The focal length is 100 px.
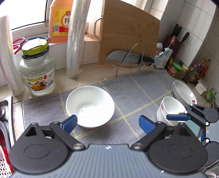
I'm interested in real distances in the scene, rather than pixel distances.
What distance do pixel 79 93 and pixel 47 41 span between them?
0.752 feet

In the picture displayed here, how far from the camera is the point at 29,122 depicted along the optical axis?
0.202 meters

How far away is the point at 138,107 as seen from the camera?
0.335m

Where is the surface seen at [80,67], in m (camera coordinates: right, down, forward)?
(-0.114, -0.101, 0.406)

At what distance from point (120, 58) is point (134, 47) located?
83 millimetres

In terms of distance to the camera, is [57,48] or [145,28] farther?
[145,28]

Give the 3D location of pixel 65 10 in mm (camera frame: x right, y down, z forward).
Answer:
(-132, -257, 219)

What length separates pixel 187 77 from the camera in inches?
23.81

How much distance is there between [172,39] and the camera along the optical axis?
1.653 feet

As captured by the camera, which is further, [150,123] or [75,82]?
[75,82]

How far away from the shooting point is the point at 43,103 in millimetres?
253

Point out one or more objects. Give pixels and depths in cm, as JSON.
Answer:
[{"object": "white bowl", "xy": [90, 105], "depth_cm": 28.8}]

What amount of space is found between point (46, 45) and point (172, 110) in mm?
460

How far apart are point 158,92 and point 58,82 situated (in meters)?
0.418

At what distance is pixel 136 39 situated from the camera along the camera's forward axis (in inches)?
14.99

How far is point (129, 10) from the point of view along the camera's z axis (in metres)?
0.293

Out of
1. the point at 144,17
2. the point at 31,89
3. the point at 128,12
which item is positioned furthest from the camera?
the point at 144,17

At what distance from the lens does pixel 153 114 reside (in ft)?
1.084
